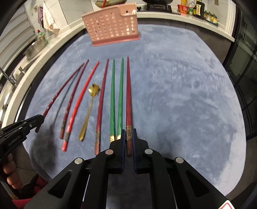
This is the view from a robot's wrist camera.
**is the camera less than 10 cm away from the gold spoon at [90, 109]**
No.

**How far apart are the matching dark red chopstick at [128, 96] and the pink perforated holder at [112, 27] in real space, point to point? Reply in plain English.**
The direct distance between the matching dark red chopstick at [128, 96] and the pink perforated holder at [112, 27] works out to 26.2 cm.

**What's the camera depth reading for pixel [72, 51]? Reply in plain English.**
Looking through the camera, pixel [72, 51] is about 34.7 cm away.

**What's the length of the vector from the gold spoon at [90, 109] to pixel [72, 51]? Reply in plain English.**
Pixel [72, 51] lies at a distance from the gold spoon at [90, 109] of about 35.7 cm.

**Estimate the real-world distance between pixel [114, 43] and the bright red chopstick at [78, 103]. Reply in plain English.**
Between pixel [114, 43] and the bright red chopstick at [78, 103], the distance is 25.3 cm.

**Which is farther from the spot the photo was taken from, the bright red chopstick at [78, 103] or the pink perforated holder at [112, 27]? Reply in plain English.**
Ranking the bright red chopstick at [78, 103] and the pink perforated holder at [112, 27] by depth, the farther comes out as the pink perforated holder.

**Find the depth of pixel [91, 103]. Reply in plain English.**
The estimated depth of pixel [91, 103] from the camera is 19.1 cm.

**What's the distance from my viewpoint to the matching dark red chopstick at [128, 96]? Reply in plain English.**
In camera coordinates, the matching dark red chopstick at [128, 96] has a depth of 18.2 cm.

